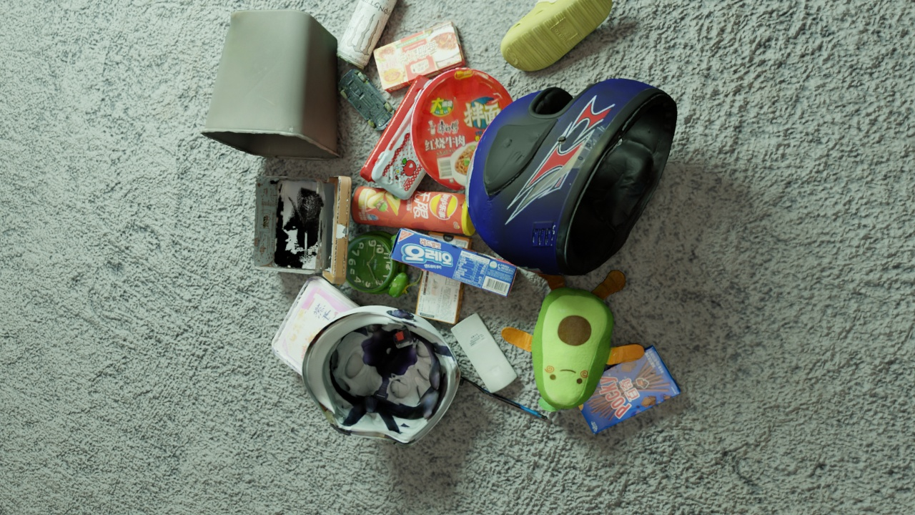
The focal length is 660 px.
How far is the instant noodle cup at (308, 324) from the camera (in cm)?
120.7
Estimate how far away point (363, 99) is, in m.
1.158
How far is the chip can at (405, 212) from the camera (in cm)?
113.9
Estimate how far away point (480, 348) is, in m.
1.124
